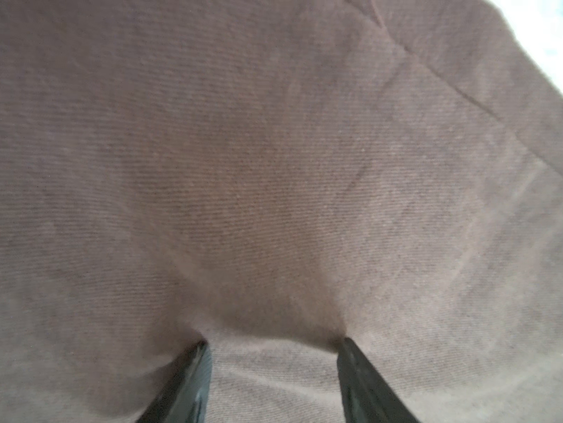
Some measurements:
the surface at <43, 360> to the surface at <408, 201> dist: 150 millimetres
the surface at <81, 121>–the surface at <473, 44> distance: 130 millimetres
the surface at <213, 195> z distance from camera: 82 millimetres
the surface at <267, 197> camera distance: 86 millimetres
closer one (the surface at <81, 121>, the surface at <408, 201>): The surface at <81, 121>
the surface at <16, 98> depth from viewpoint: 65 millimetres
